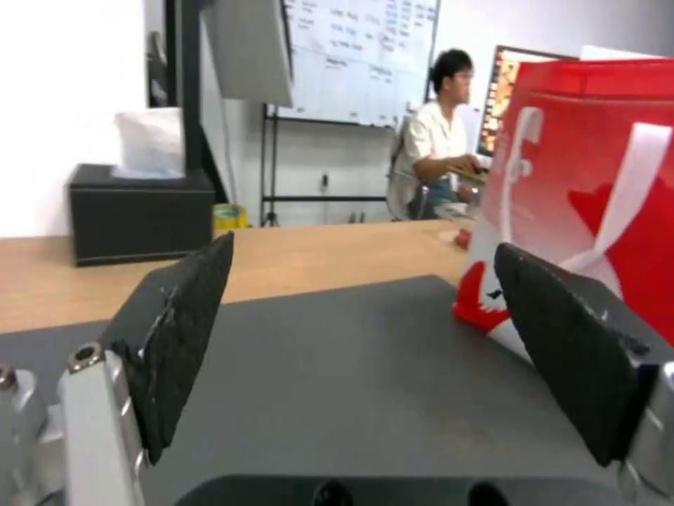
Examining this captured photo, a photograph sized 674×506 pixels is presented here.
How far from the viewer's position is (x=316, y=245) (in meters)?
0.709

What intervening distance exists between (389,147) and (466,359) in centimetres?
320.7

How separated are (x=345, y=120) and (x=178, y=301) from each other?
308.5 centimetres

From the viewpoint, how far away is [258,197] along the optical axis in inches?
116.65

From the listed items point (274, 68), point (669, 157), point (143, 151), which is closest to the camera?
point (669, 157)

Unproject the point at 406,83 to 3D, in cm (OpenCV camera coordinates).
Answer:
(69.0, -124.4, 332.0)

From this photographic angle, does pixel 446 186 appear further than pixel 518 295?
Yes

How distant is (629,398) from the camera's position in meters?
0.075

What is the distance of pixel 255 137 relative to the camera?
2.818m

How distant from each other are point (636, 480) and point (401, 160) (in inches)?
93.27

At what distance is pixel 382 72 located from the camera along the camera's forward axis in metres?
3.171

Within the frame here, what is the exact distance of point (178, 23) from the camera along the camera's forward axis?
68.7cm

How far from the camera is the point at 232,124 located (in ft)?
8.836

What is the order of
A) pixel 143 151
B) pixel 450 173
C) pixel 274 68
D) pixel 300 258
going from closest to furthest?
1. pixel 143 151
2. pixel 300 258
3. pixel 274 68
4. pixel 450 173

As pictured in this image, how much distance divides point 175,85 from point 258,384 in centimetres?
61.2

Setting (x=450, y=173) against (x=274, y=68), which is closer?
(x=274, y=68)

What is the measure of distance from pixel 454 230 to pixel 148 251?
74.6cm

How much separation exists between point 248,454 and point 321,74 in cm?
286.2

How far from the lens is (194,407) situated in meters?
0.326

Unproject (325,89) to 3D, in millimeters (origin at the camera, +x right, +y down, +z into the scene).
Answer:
(-88, -1049, 2898)

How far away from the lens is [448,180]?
204.5 cm

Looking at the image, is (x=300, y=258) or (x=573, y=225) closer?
(x=573, y=225)

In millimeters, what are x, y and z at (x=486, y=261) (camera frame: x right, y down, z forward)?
(212, 7, 478)
